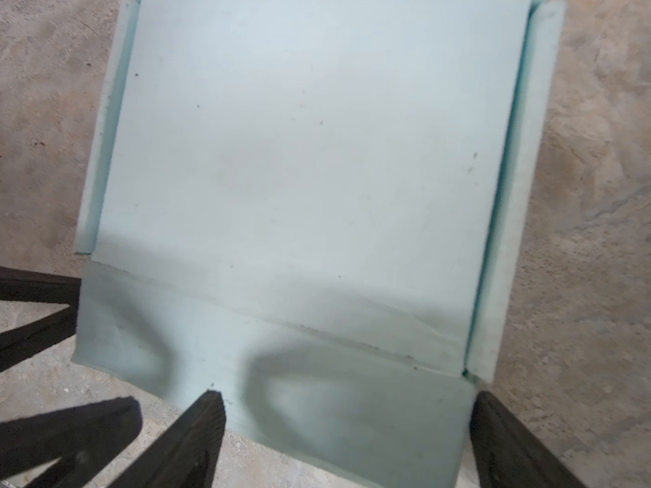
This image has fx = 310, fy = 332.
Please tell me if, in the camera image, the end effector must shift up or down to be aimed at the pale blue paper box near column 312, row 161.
up
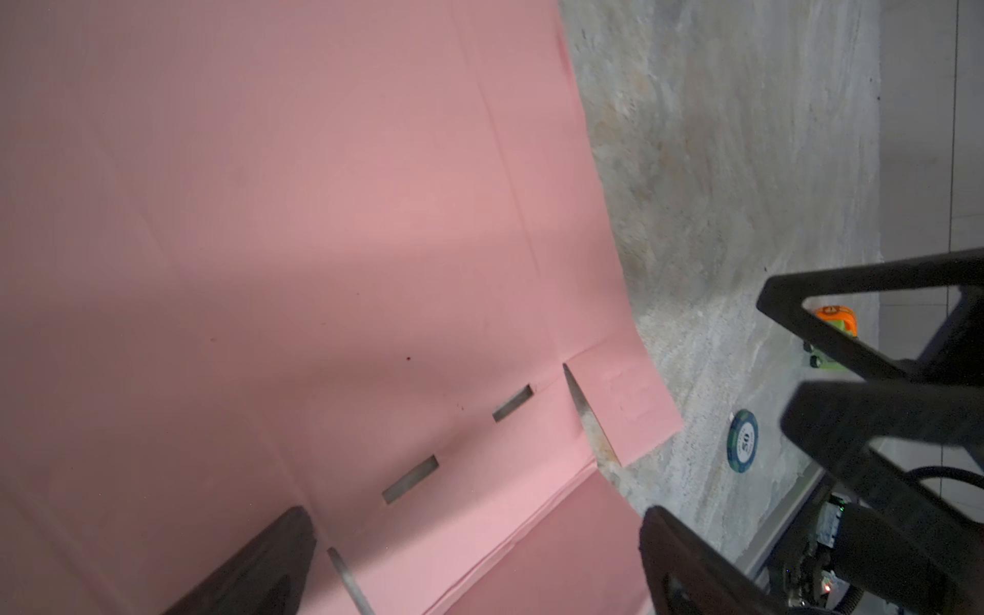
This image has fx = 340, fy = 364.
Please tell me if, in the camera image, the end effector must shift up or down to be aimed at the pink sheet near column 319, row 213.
up
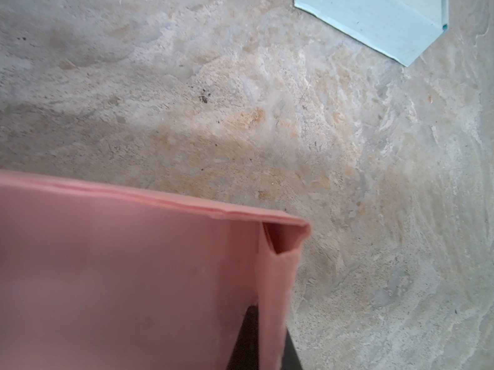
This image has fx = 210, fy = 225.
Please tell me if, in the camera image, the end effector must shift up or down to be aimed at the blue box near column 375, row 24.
up
